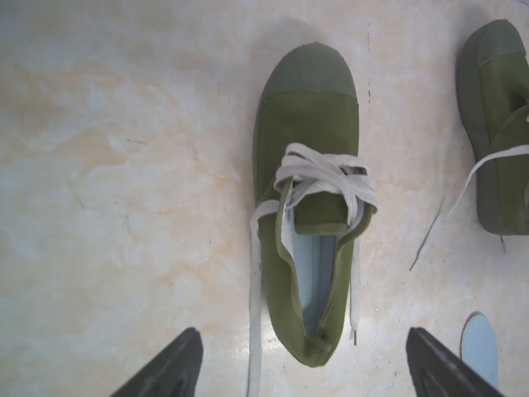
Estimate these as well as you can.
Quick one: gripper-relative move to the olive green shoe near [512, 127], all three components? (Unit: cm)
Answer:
Right: 24.6 centimeters, up: 5.3 centimeters, forward: 20.5 centimeters.
